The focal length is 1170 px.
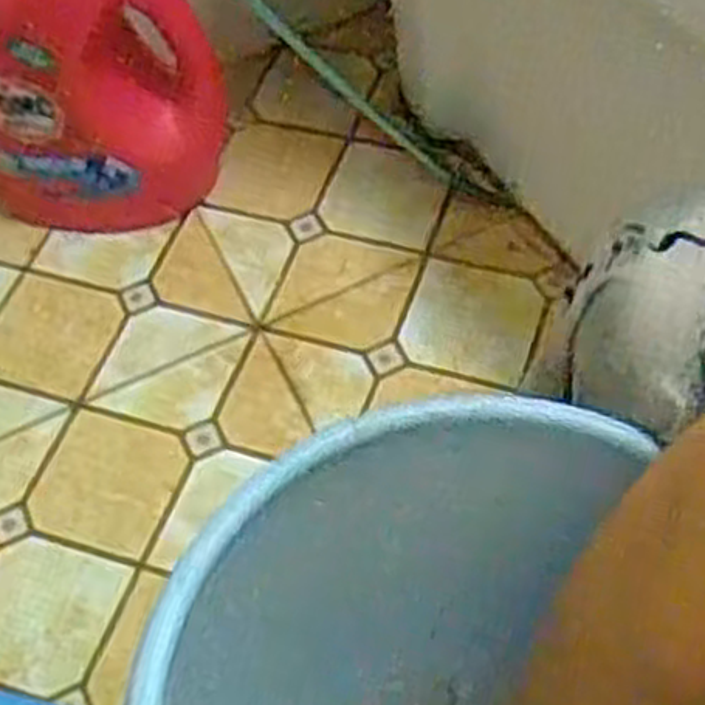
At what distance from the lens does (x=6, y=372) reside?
946 mm

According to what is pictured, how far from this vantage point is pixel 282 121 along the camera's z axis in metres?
1.018

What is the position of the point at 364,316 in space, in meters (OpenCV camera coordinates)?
(0.010, -0.029, 0.939)

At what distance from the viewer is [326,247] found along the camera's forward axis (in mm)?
993

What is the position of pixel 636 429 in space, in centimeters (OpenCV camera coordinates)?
(9.4, 2.6, 38.7)

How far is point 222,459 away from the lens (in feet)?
2.878

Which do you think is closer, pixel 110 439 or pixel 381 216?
pixel 110 439

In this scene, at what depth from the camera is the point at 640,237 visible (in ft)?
1.278

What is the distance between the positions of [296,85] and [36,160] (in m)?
0.225

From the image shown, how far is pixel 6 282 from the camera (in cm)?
99.5

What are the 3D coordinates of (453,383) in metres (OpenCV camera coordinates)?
(0.078, 0.024, 0.900)

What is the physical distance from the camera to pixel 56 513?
0.865 m

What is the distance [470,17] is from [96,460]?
0.449 m

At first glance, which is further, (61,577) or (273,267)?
(273,267)

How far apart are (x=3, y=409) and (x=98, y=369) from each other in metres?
0.078

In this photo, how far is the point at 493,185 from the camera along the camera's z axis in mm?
1008

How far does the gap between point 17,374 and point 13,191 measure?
161 millimetres

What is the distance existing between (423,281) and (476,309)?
49 millimetres

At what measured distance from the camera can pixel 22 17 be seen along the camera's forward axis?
2.765 feet

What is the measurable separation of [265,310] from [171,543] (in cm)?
21.5
